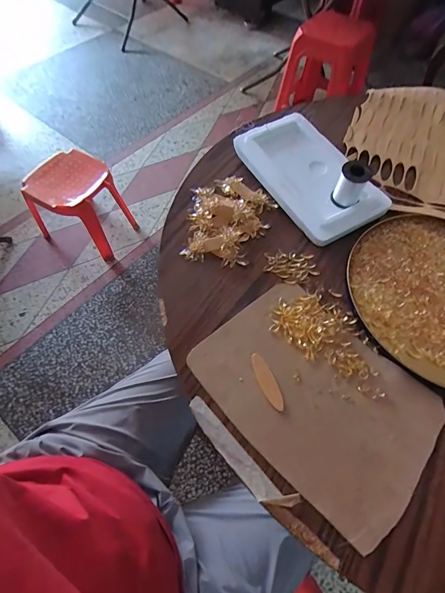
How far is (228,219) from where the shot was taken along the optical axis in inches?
20.23

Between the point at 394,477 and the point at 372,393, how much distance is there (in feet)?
0.283

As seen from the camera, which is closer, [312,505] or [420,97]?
[312,505]

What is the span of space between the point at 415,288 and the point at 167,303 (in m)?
0.340

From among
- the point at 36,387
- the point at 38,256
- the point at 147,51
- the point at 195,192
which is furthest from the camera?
the point at 147,51

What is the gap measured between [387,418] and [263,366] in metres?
0.149

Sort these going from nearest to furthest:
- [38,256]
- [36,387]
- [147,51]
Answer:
[36,387] → [38,256] → [147,51]

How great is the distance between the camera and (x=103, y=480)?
1.328ft

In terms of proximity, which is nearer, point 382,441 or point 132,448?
point 382,441

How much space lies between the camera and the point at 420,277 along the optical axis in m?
0.460

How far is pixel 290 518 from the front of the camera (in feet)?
1.082

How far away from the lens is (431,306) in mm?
440

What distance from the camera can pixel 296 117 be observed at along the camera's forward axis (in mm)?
576

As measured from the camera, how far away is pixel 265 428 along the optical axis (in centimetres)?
36.7

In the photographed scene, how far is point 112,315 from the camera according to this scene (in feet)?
4.220

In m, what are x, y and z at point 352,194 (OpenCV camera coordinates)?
(0.198, -0.156, 0.502)

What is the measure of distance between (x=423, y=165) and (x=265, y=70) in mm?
2002

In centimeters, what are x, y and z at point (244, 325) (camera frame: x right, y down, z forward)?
(2.8, 3.8, 43.0)

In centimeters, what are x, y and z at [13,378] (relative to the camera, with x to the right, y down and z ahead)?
(-72.2, 28.3, 113.8)

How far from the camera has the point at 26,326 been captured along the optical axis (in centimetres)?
123.8

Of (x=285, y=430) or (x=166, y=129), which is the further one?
(x=166, y=129)

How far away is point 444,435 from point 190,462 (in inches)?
31.97

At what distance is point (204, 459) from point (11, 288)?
3.444ft
